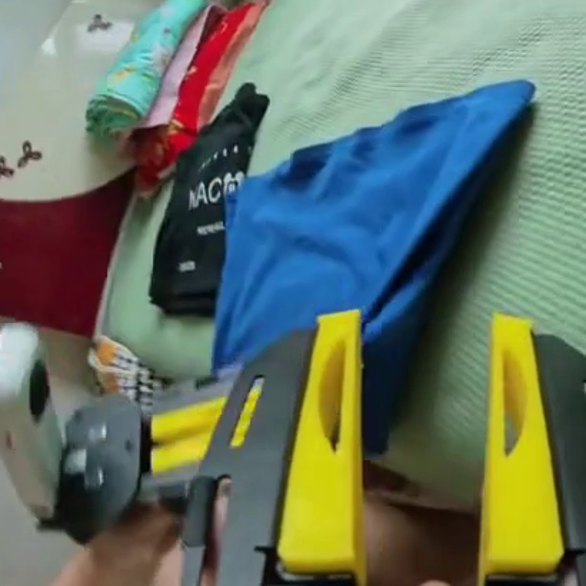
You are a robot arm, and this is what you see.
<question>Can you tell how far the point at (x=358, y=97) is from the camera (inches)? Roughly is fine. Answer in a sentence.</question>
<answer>The point at (x=358, y=97) is at a depth of 21 in.</answer>
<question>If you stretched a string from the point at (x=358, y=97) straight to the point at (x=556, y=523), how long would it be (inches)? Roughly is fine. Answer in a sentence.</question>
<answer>In the real scene, the point at (x=358, y=97) and the point at (x=556, y=523) are separated by 23 in, point to point.</answer>
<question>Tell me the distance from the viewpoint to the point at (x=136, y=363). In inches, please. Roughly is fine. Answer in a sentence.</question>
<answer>The point at (x=136, y=363) appears at a camera distance of 44 in.</answer>
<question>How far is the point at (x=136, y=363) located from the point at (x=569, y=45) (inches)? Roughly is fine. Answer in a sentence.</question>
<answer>The point at (x=569, y=45) lies at a distance from the point at (x=136, y=363) of about 46 in.</answer>
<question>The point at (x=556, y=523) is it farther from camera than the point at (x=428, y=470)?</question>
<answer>no</answer>
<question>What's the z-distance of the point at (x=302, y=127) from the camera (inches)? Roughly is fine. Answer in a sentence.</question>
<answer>The image puts the point at (x=302, y=127) at a depth of 25 in.</answer>
